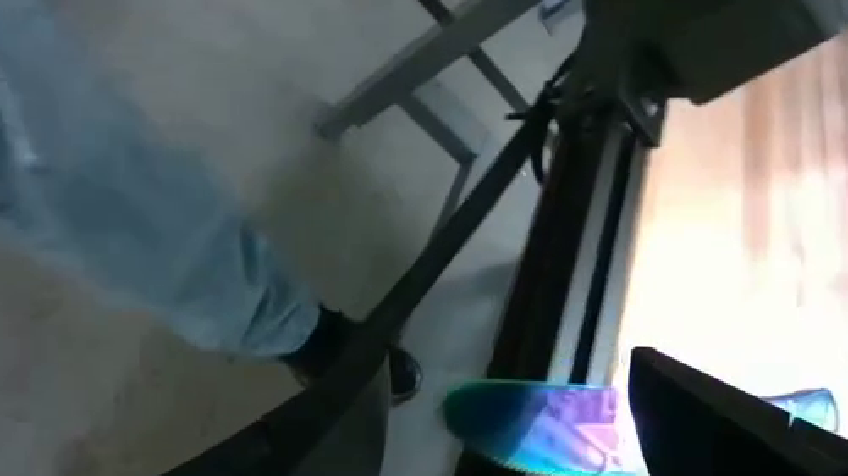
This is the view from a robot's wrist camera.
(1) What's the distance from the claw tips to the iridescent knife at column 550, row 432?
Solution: 0.011 meters
